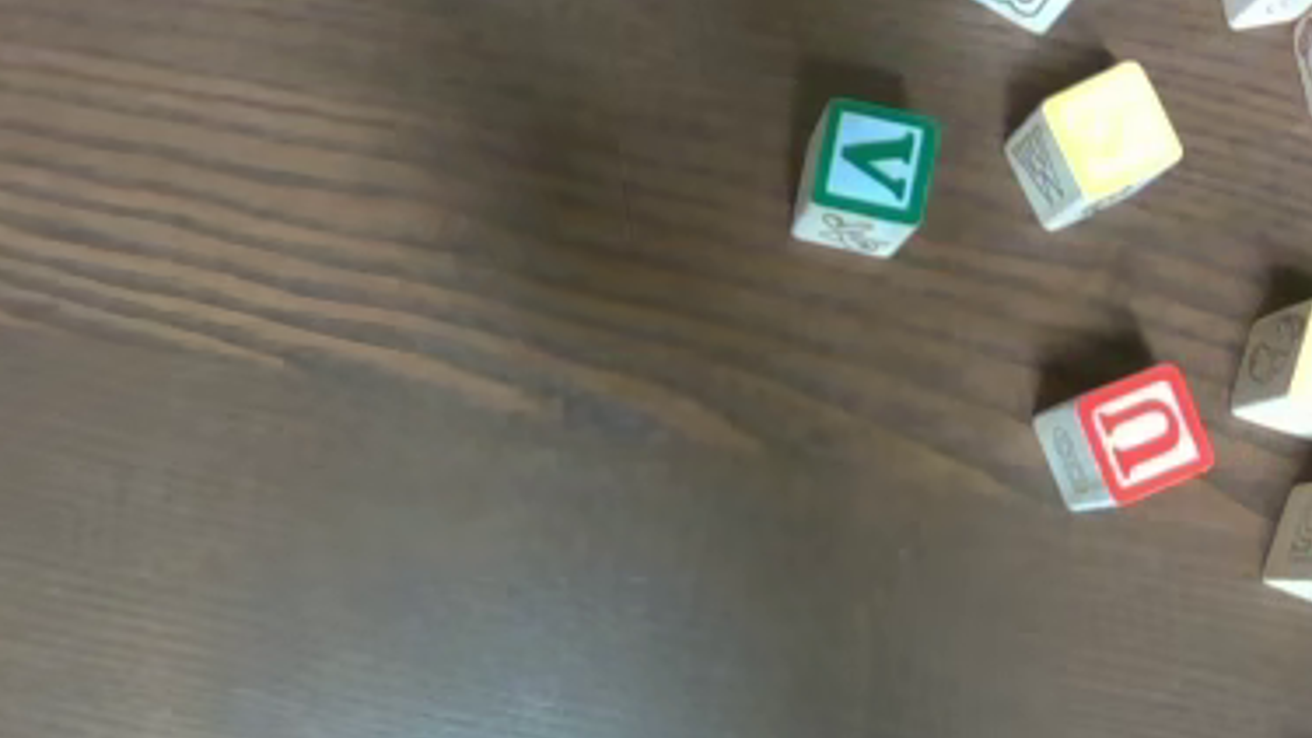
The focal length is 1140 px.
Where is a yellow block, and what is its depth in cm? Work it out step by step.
Position in the image: (1103, 113)
Edge pixels: (1090, 82), (1138, 183)
Apparent size = sqrt((1138 - 1090)**2 + (183 - 82)**2) = 112 px
True size ~ 3.0 cm
Distance = focal length * true size / apparent size = 1140 * 3.0 / 112 = 30.5 cm
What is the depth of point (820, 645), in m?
0.32
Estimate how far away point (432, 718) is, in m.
0.32
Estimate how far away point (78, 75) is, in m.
0.33
